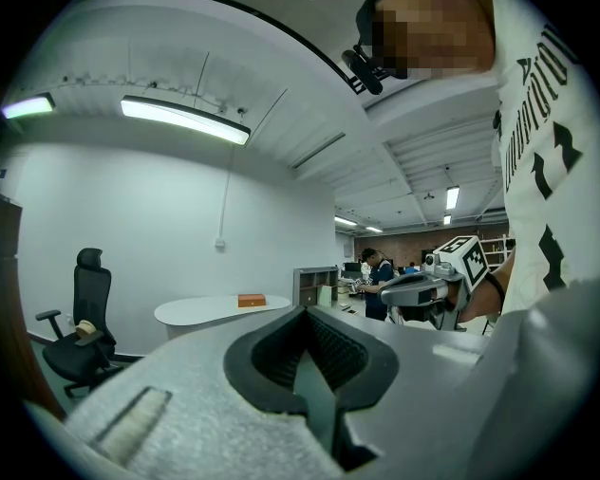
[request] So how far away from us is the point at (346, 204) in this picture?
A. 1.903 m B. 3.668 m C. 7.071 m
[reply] B
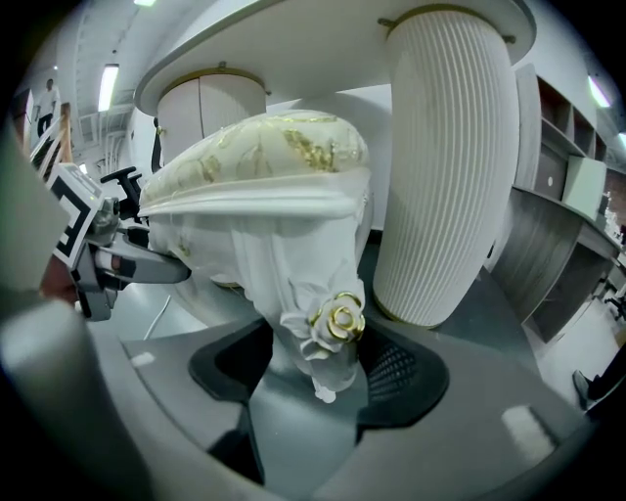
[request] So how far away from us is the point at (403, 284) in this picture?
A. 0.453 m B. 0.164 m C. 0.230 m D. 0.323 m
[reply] D
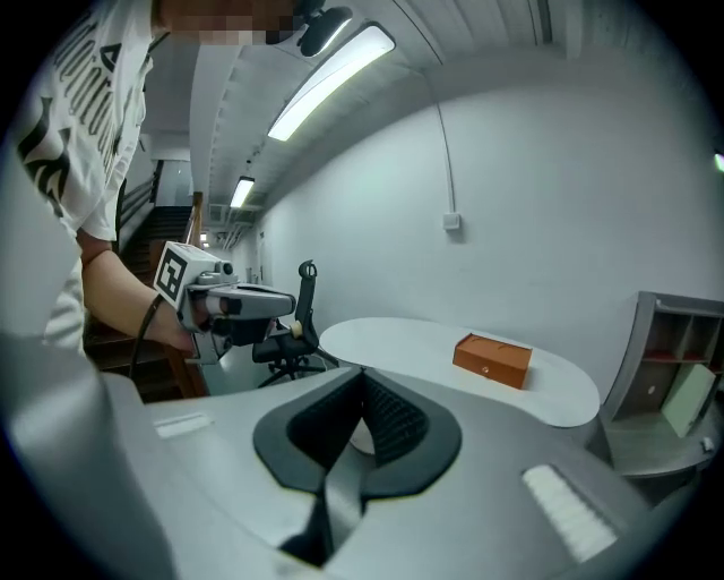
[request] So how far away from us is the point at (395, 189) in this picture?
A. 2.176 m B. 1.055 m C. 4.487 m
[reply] B
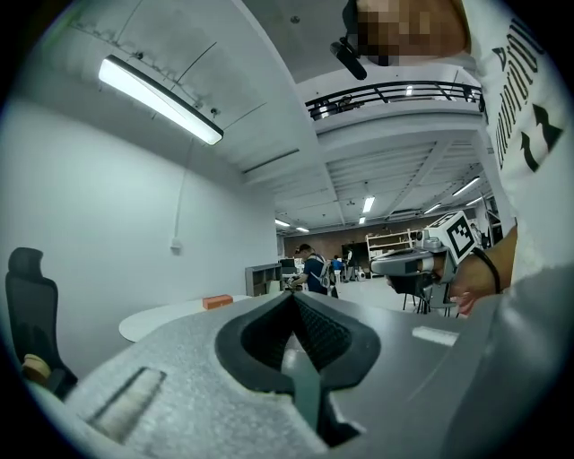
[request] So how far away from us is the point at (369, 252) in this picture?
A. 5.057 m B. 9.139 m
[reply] A
